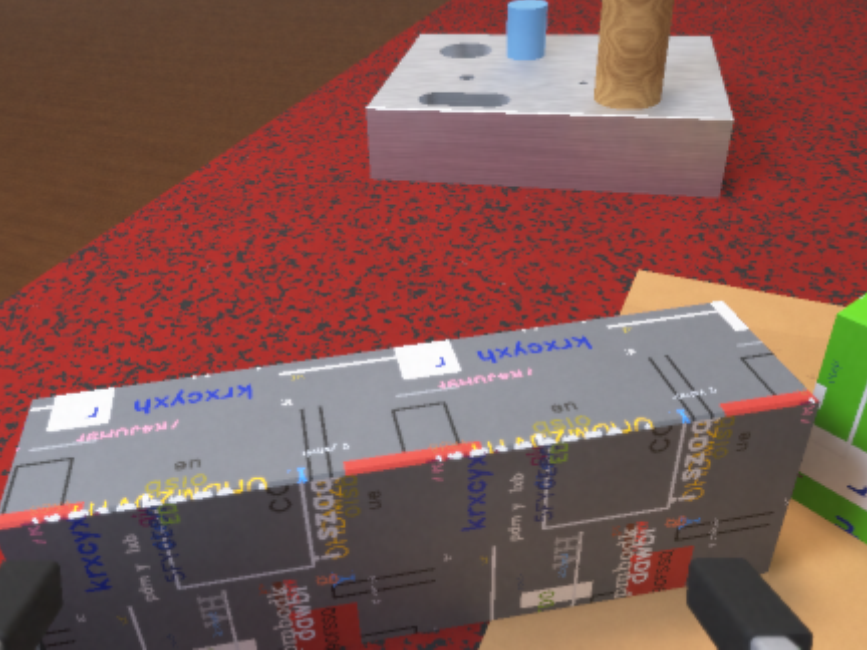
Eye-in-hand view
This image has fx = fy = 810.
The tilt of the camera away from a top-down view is 55 deg.
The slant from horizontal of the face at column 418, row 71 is 0 deg.
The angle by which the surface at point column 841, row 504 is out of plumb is 0 deg.
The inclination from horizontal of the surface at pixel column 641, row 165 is 90 deg.
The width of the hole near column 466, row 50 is 1.2 inches.
